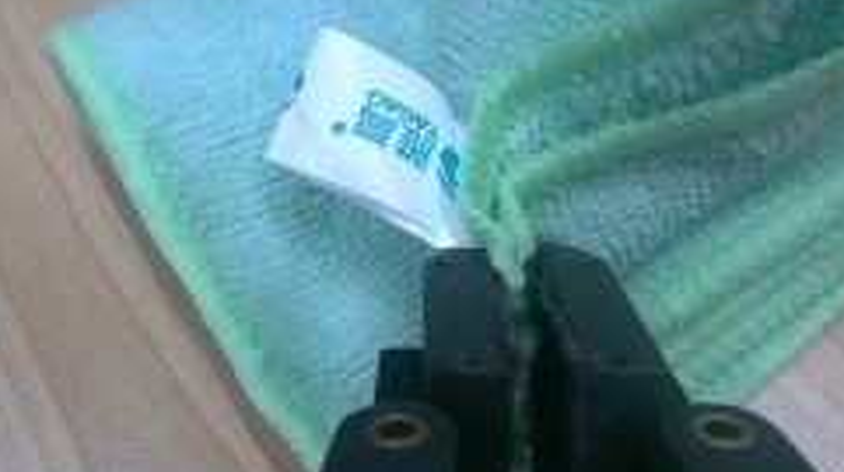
**Wider than 5.5 cm? I mean the white tag at (369,134). Write 1 for yes and 0 for no.**
0

**Depth to the towel at (674,12), please.**
about 8.7 cm

**How far is the white tag at (369,134) from where the picture was taken?**
about 9.6 cm

